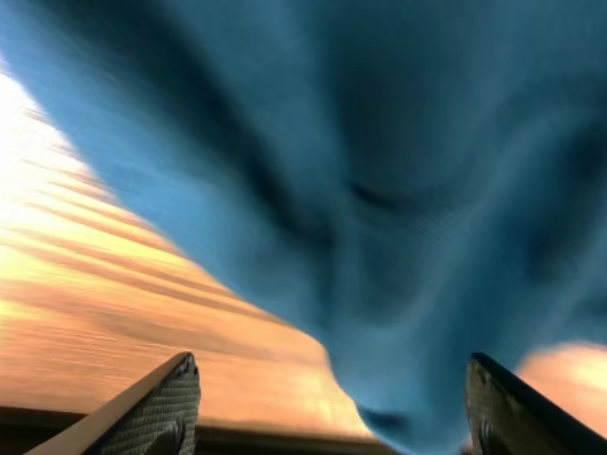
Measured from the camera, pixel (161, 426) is 0.078 m away.
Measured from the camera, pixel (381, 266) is 0.141 m away.
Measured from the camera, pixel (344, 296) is 0.153 m away.
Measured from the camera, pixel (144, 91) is 0.092 m away.
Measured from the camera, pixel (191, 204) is 0.116 m away.
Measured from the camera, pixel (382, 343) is 0.174 m away.
